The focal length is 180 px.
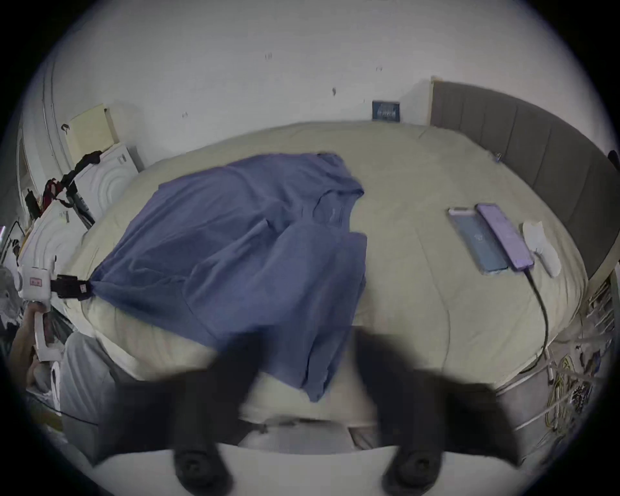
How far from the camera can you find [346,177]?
0.34 m

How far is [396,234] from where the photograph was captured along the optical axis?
25.1 cm

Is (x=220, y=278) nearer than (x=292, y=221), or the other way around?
(x=220, y=278)

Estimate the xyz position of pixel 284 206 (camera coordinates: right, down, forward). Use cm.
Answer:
(-4.2, -6.9, 29.8)

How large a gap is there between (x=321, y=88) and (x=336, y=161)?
31.67 inches

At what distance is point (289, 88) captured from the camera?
78.0 cm

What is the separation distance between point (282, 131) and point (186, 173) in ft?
1.58

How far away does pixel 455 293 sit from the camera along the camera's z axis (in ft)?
0.59

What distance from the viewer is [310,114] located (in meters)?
0.89

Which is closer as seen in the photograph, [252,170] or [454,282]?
[454,282]

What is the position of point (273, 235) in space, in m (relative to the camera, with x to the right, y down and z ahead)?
(-0.054, -0.019, 0.269)

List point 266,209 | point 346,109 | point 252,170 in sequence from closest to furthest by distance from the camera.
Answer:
point 266,209 < point 252,170 < point 346,109

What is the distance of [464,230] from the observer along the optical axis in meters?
0.24

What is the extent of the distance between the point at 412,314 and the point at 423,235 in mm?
129

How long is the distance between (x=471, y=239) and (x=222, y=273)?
15.00 inches

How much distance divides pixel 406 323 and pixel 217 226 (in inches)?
12.20

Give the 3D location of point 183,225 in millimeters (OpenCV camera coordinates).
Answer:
(-257, -47, 314)

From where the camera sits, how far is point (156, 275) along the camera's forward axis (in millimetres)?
234

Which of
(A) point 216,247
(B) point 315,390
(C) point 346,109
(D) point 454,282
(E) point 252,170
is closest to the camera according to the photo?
(B) point 315,390

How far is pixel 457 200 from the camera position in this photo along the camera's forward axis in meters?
0.28

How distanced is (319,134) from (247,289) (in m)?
0.66

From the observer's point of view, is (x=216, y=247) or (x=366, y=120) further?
(x=366, y=120)

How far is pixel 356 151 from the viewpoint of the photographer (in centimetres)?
45.5
